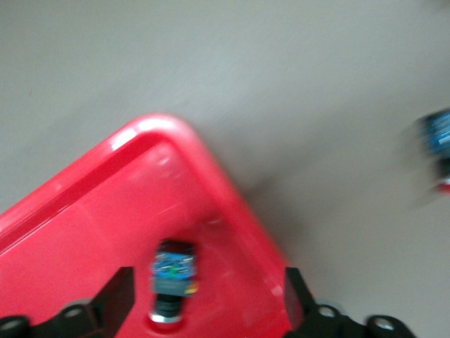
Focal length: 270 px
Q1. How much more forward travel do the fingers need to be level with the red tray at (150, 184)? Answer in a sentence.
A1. Ignoring sideways offset, the red tray at (150, 184) is ahead of the fingertips along the approach axis by 9 centimetres.

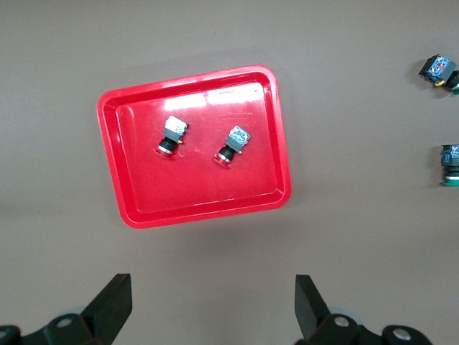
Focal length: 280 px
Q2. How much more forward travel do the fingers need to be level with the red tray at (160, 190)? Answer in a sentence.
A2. Ignoring sideways offset, the red tray at (160, 190) is ahead of the fingertips along the approach axis by 39 centimetres.

